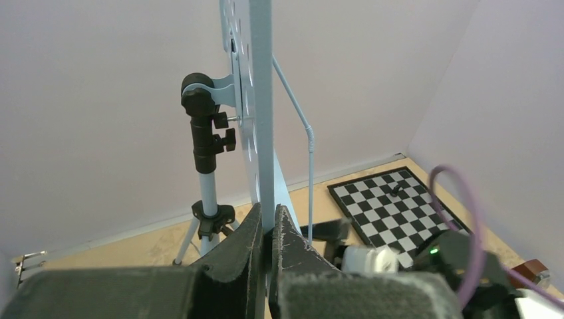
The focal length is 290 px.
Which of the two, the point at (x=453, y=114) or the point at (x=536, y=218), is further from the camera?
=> point at (x=453, y=114)
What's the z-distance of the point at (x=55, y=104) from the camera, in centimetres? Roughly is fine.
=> 49
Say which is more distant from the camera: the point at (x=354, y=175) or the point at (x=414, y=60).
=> point at (x=354, y=175)
